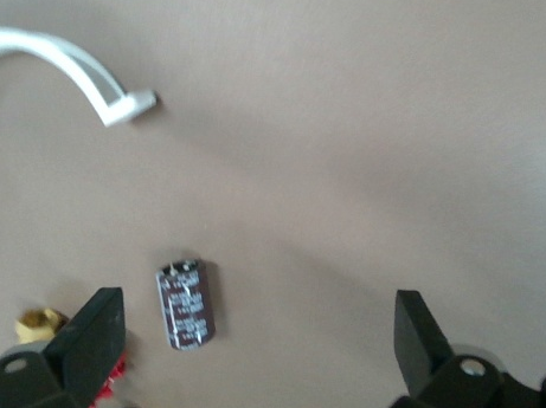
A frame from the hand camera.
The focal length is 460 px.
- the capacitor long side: 5.3 cm
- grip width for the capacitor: 3.0 cm
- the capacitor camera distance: 27.7 cm
